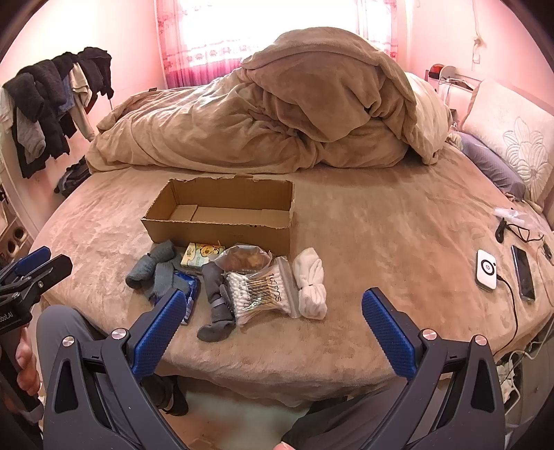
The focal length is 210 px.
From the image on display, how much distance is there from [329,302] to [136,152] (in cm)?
71.7

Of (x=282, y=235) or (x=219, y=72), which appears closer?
(x=282, y=235)

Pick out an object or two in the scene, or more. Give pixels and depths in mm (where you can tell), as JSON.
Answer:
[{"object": "heaped tan duvet", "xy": [277, 114], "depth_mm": 472}, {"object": "blue tissue pack", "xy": [194, 284], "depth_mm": 294}, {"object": "empty cardboard box", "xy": [221, 216], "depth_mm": 414}, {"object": "yellow floral pack", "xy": [200, 254], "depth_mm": 319}, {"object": "dark grey sock", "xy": [216, 301], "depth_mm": 262}, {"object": "white charger", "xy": [487, 273]}]

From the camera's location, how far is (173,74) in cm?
217.4

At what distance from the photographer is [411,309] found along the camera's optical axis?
0.830 ft

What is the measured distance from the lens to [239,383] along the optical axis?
0.25 metres

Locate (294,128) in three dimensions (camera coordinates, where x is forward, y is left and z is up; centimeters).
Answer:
(52.1, -5.4, 25.9)

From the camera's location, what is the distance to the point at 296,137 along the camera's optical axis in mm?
534

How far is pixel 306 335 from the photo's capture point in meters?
0.25

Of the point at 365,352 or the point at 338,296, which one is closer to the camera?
the point at 365,352

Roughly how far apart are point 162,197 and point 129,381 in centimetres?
38.8

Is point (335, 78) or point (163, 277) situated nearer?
point (163, 277)

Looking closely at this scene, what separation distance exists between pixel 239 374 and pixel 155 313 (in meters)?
0.22

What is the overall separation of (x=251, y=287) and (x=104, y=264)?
326mm

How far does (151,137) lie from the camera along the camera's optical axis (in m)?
0.55

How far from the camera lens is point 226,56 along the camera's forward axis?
6.665ft

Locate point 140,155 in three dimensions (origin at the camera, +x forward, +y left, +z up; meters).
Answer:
(0.584, 0.445, 0.240)

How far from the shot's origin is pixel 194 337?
25.8 cm
